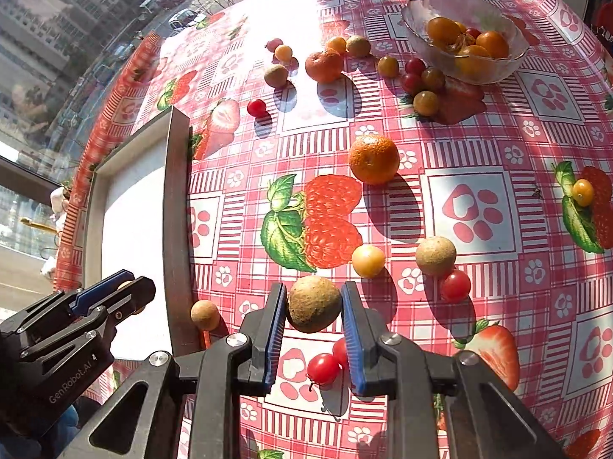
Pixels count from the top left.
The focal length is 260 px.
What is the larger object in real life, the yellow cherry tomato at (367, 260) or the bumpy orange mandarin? bumpy orange mandarin
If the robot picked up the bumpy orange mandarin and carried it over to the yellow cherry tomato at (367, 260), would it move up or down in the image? down
